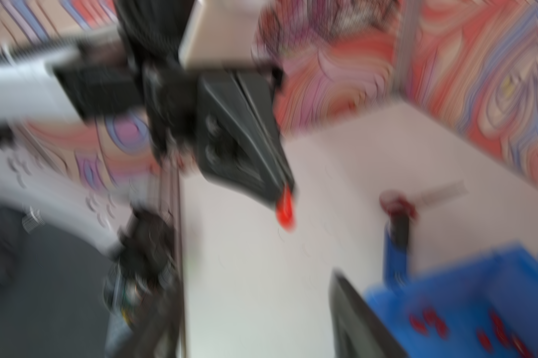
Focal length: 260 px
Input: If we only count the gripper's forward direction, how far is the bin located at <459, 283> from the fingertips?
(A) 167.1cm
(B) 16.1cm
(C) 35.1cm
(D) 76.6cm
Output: B
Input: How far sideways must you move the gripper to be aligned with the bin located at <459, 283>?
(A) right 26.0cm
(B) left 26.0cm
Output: A
